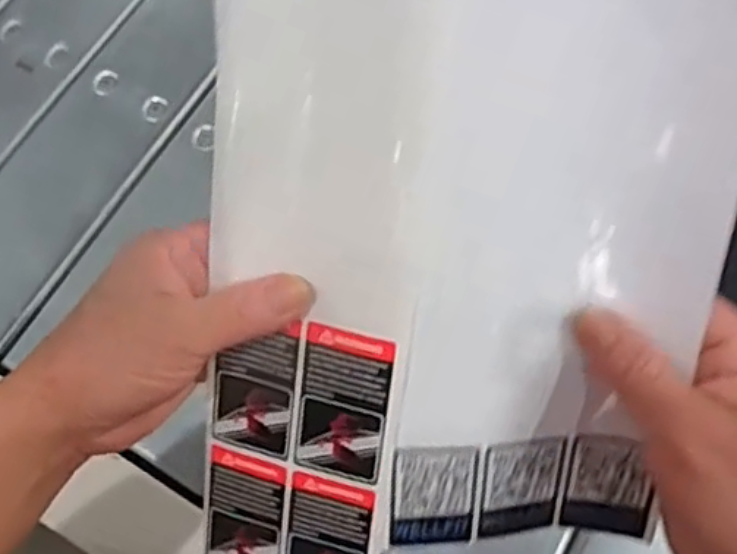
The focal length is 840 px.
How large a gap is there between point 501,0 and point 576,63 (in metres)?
0.031

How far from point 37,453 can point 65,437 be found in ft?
0.040

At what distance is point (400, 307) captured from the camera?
30.1 centimetres

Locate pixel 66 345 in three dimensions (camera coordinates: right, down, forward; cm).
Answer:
(-11.0, 2.5, 29.8)

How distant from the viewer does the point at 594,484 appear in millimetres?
354

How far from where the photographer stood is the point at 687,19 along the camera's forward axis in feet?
0.835

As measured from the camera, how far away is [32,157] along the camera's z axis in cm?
65.6

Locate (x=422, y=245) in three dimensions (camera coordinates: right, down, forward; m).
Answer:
(0.018, -0.011, 0.294)

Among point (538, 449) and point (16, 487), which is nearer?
point (16, 487)

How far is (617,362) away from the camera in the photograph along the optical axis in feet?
1.002

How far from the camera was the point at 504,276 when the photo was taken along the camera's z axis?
0.303 meters

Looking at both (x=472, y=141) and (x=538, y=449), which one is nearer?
(x=472, y=141)

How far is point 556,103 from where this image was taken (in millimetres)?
273

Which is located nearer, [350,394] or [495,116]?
[495,116]

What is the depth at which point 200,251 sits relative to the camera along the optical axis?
1.013 feet

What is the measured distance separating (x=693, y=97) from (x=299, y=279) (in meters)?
0.143

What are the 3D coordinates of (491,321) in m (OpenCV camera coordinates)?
(0.044, 0.016, 0.312)

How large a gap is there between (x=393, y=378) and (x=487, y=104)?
0.345 feet

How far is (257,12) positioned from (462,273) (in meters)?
0.115

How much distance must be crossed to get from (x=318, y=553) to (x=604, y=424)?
12.8 centimetres

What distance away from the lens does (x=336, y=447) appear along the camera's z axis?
1.075 ft
